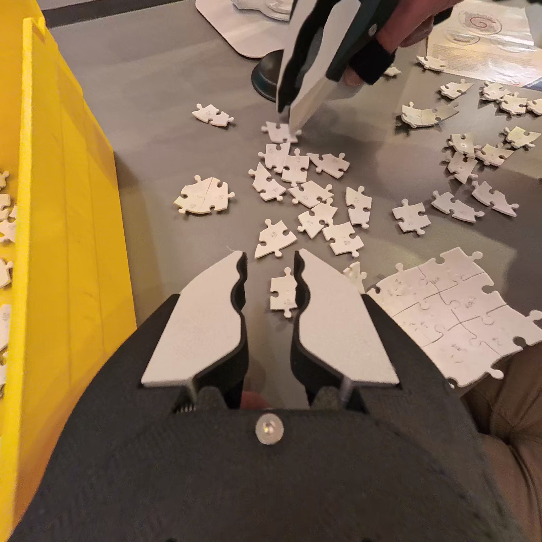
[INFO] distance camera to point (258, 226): 0.20 m
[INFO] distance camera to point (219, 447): 0.05 m
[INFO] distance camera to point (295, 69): 0.21 m
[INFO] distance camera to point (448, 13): 0.20 m
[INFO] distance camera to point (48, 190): 0.10 m
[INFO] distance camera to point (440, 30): 0.33 m
